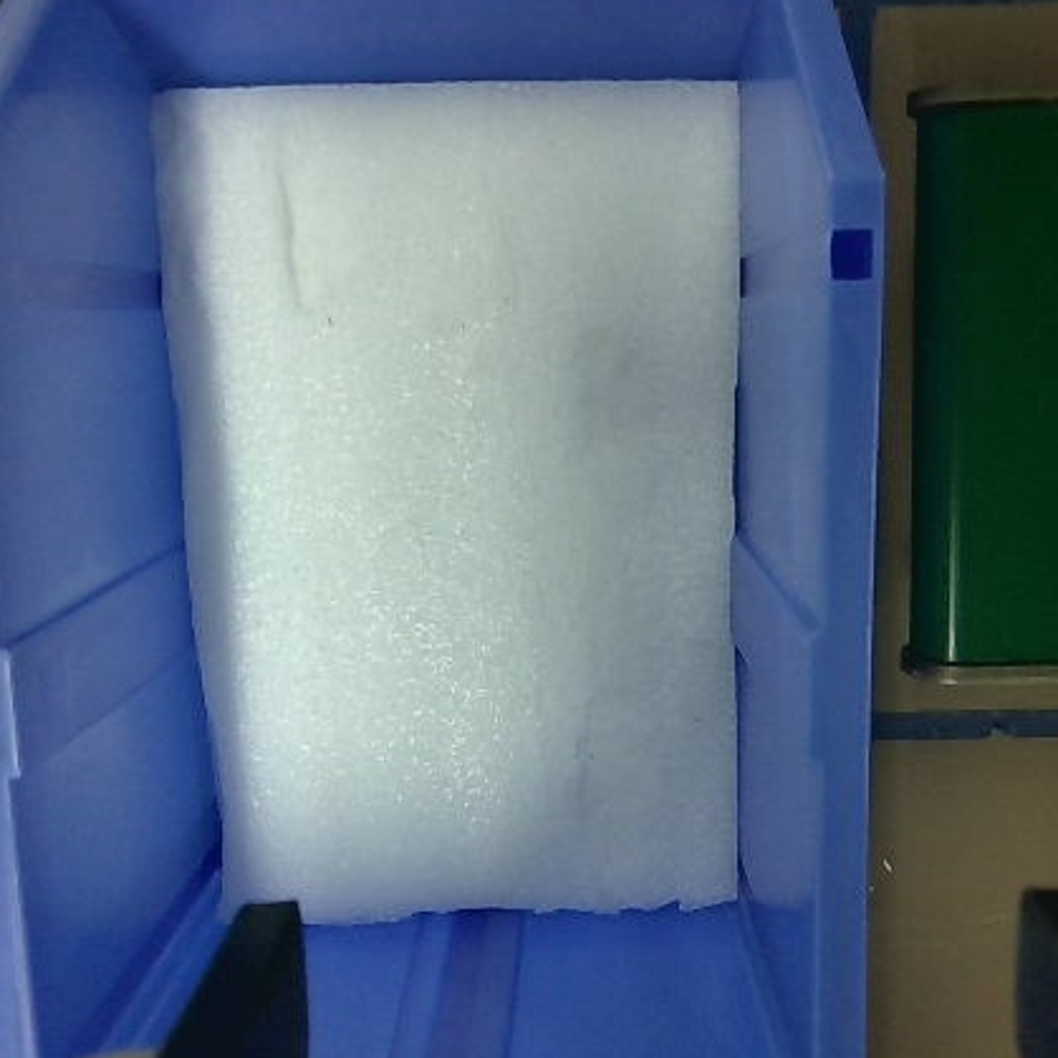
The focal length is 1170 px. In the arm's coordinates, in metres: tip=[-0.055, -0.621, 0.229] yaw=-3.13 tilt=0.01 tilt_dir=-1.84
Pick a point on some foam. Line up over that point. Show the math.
Foam: pixel (455, 296)
Where the gripper would land: (603, 622)
Offset right in the picture ≈ -0.043 m
Offset up in the picture ≈ 0.101 m
Picture right, in the arm's axes = (cos(yaw), sin(yaw)) = (cos(-3.13), sin(-3.13)) = (-1.000, -0.012)
Picture up, in the arm's axes = (-sin(yaw), cos(yaw)) = (0.012, -1.000)
Move = offset right × picture right + offset up × picture up = -0.043 × (-1.000, -0.012) + 0.101 × (0.012, -1.000) = (0.044, -0.100) m
Goal = tip + move = (-0.055, -0.621) + (0.044, -0.100) = (-0.011, -0.721) m
Distance to move = √(0.044² + (-0.100)²) = 0.109 m
Already lined up (within 0.02 m)? 0.109 ≥ 0.02, so no
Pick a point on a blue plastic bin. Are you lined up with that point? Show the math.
Blue plastic bin: pixel (731, 1003)
Where the gripper would land: (603, 622)
Offset right in the picture ≈ 0.033 m
Offset up in the picture ≈ -0.102 m
Picture right, in the arm's axes = (cos(yaw), sin(yaw)) = (cos(-3.13), sin(-3.13)) = (-1.000, -0.012)
Picture up, in the arm's axes = (-sin(yaw), cos(yaw)) = (0.012, -1.000)
Move = offset right × picture right + offset up × picture up = 0.033 × (-1.000, -0.012) + (-0.102) × (0.012, -1.000) = (-0.034, 0.102) m
Goal = tip + move = (-0.055, -0.621) + (-0.034, 0.102) = (-0.089, -0.519) m
Distance to move = √((-0.034)² + 0.102²) = 0.108 m
Lined up (within 0.02 m)? 0.108 ≥ 0.02, so no
